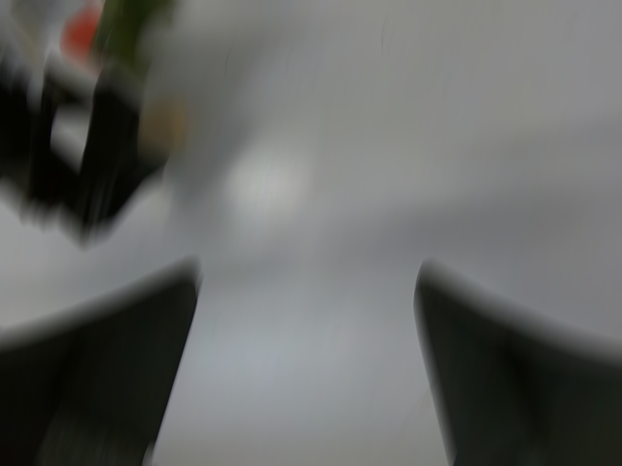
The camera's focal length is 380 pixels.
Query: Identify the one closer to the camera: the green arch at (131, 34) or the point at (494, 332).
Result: The closer one is the point at (494, 332).
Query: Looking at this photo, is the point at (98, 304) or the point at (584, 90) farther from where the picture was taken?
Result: I think the point at (98, 304).
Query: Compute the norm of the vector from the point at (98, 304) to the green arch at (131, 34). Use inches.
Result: That's roughly 8.7in.
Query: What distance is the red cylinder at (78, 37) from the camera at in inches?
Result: Its depth is about 11.0in.
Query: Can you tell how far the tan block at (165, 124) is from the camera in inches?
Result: 11.1in or so.
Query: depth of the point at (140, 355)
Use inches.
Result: That's 4.1in.
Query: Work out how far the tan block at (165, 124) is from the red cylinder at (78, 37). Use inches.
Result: Around 3.6in, point to point.
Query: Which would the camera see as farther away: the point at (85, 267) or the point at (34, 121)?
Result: The point at (85, 267) is further away.
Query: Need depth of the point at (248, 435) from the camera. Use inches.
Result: Approximately 12.7in.
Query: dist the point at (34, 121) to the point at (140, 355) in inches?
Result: Looks like 5.5in.
